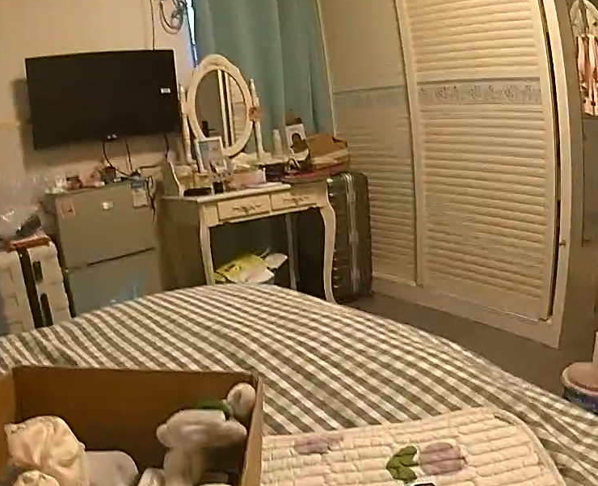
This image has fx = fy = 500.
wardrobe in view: 1
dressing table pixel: (x=248, y=214)
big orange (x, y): not in frame
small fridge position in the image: (x=101, y=239)
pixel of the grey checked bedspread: (x=353, y=352)
